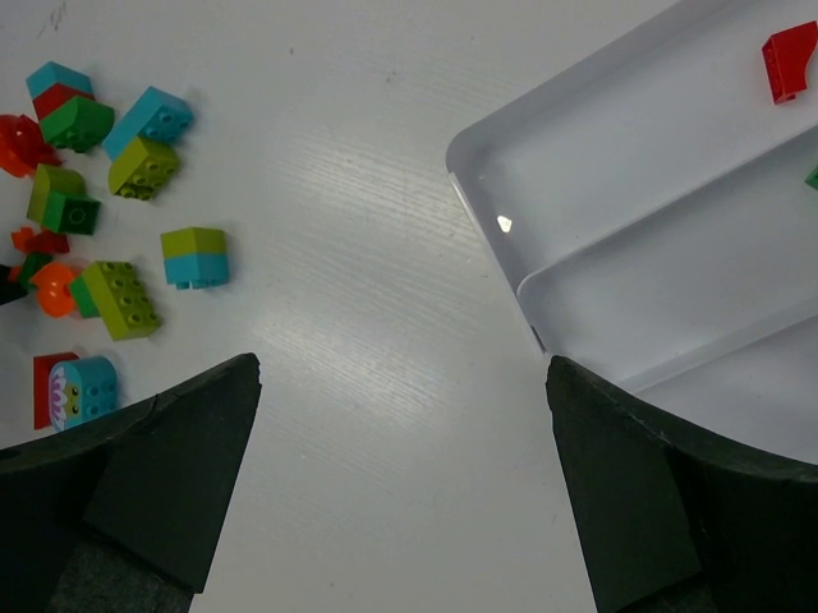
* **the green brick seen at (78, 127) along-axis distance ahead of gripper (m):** 0.279
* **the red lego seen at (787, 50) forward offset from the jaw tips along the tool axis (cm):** 17.8
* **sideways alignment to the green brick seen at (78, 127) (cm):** 26.9 left
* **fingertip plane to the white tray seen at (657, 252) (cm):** 12.4
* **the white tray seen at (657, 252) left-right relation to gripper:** right
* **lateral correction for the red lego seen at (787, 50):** right
